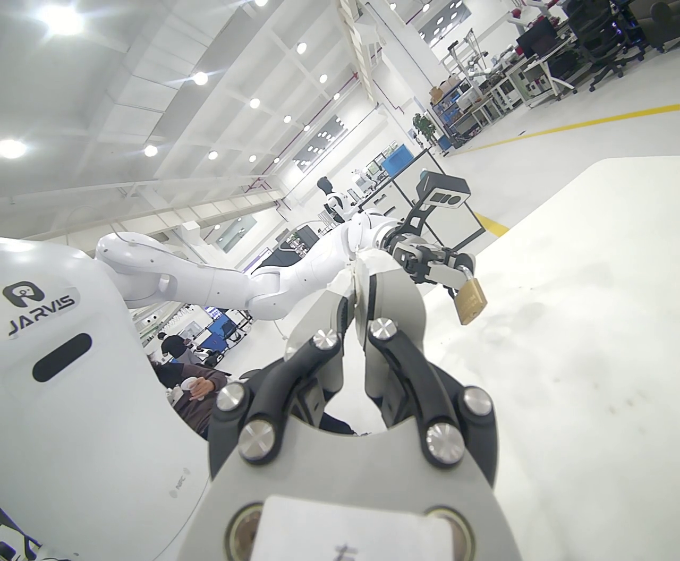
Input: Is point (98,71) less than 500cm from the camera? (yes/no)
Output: Yes.
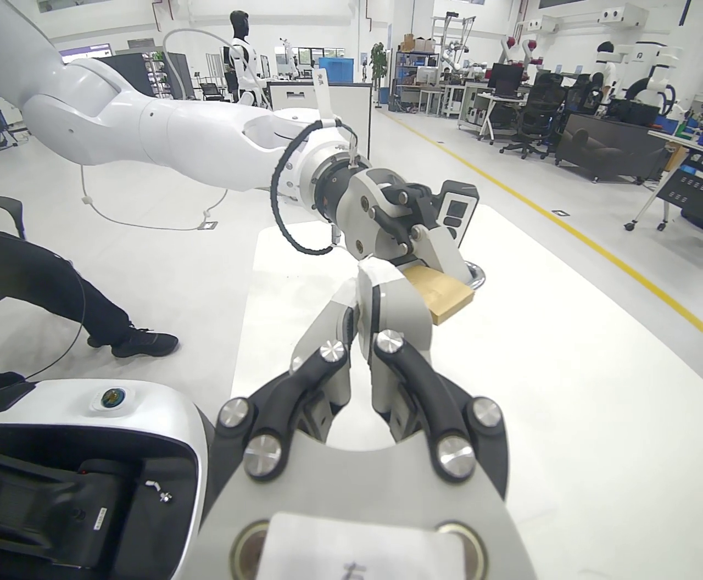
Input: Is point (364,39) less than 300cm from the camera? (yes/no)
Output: No.
